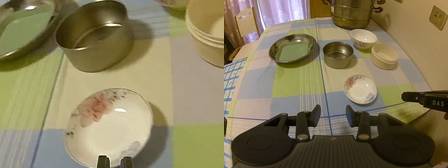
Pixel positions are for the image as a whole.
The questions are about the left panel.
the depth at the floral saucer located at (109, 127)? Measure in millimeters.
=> It's roughly 329 mm from the lens.
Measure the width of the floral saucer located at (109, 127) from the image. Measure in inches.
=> Close to 4.1 in.
